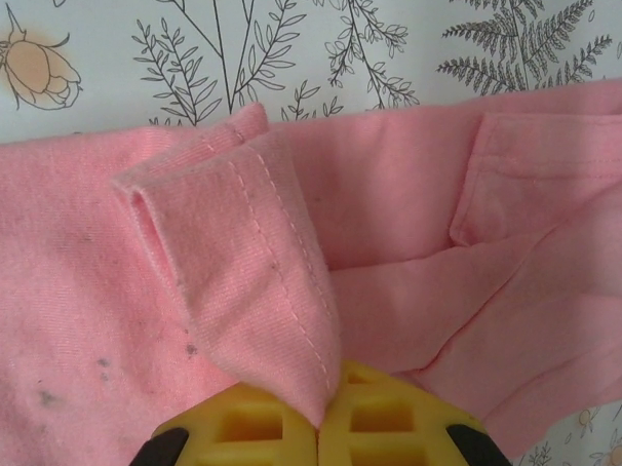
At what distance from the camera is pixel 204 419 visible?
0.218ft

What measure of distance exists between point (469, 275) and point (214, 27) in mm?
118

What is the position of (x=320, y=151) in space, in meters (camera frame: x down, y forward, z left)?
(-0.027, 0.131, -0.003)

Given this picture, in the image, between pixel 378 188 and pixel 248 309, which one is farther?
pixel 378 188

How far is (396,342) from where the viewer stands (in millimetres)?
131

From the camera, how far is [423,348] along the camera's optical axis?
13.6cm

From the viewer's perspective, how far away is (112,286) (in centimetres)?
9.3

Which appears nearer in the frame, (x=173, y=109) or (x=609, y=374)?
(x=173, y=109)

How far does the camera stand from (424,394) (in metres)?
0.073

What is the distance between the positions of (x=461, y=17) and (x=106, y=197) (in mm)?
139

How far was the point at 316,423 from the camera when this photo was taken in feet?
0.215

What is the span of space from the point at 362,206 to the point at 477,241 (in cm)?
5.1

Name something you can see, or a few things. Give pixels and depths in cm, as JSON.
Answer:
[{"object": "salmon-pink t-shirt", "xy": [93, 302], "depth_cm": 9.1}]

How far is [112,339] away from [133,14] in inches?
3.53

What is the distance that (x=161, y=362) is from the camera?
9.6 centimetres

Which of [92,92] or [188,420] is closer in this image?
[188,420]

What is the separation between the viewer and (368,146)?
136 mm

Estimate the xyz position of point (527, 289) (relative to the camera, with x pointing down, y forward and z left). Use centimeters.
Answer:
(2.1, 14.9, -8.1)
